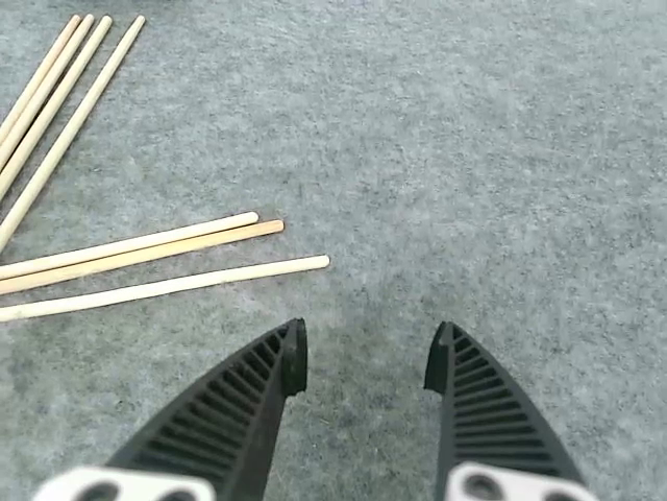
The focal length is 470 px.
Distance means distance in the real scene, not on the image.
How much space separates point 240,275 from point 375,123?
112 mm

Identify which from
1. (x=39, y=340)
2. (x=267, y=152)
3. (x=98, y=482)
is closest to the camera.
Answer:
(x=98, y=482)

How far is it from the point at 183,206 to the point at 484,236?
137mm

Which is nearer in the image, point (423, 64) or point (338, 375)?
point (338, 375)

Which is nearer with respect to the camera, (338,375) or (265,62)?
(338,375)

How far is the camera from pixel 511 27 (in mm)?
306

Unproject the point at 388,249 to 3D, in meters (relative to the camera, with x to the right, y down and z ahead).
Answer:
(0.026, 0.002, 0.209)

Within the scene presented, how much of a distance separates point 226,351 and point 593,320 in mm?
152

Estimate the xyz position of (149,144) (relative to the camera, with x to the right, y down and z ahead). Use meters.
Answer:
(-0.086, -0.049, 0.227)

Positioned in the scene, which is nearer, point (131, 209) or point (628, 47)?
point (131, 209)

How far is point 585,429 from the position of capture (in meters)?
0.18

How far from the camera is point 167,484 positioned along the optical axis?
75 millimetres

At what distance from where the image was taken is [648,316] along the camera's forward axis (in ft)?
0.67

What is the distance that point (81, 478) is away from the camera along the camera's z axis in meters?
0.07

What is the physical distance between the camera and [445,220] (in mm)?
221

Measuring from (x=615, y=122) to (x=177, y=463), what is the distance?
28.5 cm

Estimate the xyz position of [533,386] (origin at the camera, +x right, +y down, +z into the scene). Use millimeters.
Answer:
(78, 54, 184)

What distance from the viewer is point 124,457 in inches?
3.13

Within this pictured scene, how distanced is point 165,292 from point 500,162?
0.572ft

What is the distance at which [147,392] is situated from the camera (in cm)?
16.9

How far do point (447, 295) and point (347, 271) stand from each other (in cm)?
4.4

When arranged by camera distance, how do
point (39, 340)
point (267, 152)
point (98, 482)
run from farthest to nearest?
point (267, 152) → point (39, 340) → point (98, 482)

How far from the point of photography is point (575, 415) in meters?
0.18
